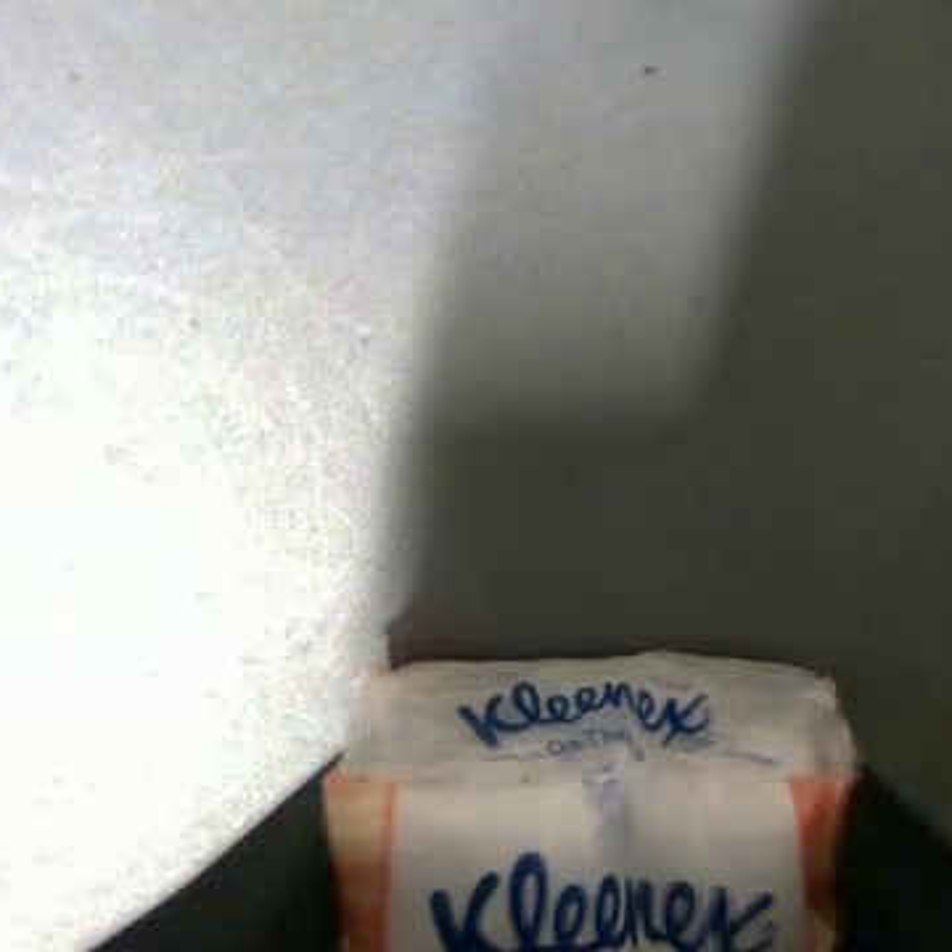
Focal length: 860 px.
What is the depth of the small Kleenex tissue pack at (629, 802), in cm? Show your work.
Real size ≈ 4.5 cm
Edges: (326, 802), (844, 802)
Apparent size = 844 − 326 = 518 px
Depth = focal length × real size ÷ apparent size = 860 × 4.5 ÷ 518 = 7.5 cm
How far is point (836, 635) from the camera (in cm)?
9.6
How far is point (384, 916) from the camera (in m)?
0.07
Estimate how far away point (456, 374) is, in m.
0.09
